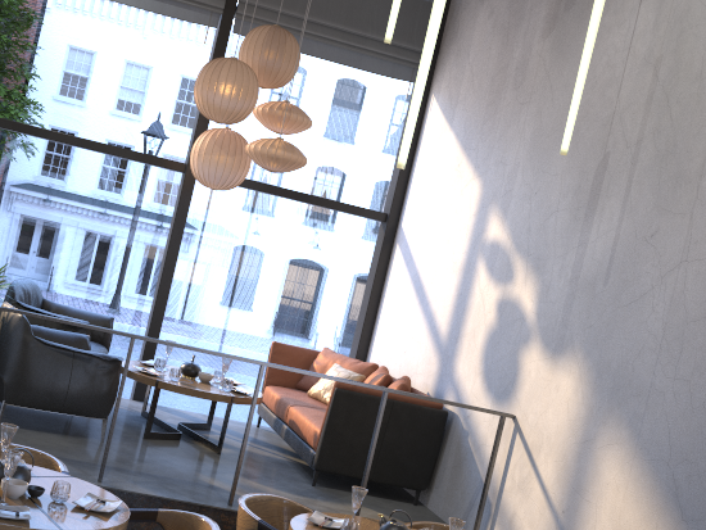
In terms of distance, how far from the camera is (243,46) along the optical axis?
849 cm

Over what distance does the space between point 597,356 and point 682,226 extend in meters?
0.89

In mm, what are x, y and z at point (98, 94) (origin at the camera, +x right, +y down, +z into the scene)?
(-5856, -3927, 25868)

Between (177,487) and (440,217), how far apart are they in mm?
3350

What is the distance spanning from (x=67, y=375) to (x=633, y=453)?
356 cm

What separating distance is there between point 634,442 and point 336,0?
5.34m

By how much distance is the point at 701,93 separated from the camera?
19.1ft

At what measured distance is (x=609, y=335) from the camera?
20.1 feet

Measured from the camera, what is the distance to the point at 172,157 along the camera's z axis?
26437 millimetres

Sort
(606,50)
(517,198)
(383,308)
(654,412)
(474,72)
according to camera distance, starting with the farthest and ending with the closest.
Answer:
(383,308) > (474,72) > (517,198) > (606,50) > (654,412)

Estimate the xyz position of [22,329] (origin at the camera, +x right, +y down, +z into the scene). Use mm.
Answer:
(-2111, 410, 7157)

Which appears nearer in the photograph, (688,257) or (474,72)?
(688,257)

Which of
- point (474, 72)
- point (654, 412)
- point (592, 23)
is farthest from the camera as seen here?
point (474, 72)

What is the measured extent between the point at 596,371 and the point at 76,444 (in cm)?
326

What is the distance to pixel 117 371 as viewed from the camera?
7.41 m

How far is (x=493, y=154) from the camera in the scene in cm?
825

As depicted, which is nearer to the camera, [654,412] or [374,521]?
[654,412]

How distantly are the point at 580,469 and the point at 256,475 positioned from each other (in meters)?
2.40

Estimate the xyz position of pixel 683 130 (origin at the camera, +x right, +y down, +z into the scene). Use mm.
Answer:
(1672, -684, 5893)

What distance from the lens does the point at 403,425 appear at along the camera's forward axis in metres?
7.75

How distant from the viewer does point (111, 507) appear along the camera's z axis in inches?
195

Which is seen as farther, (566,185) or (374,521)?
(566,185)

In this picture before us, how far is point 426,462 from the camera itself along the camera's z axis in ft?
25.7
